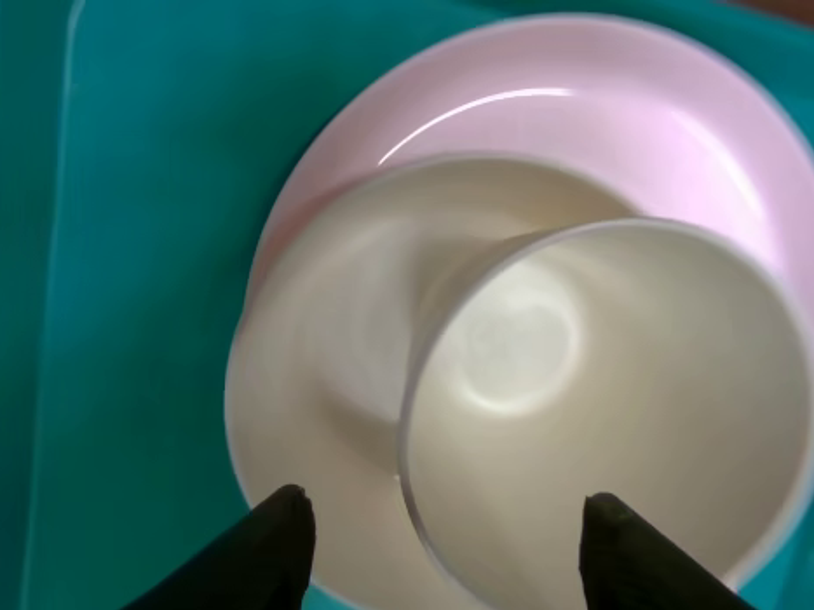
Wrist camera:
If the hand keeps moving straight where it points, how far until the fingertips are level with the teal tray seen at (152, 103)? Measure in mm.
Answer:
96 millimetres
left/right + up/down from the gripper's centerline to the teal tray
Measure in mm.
Answer:
left: 82 millimetres / up: 56 millimetres
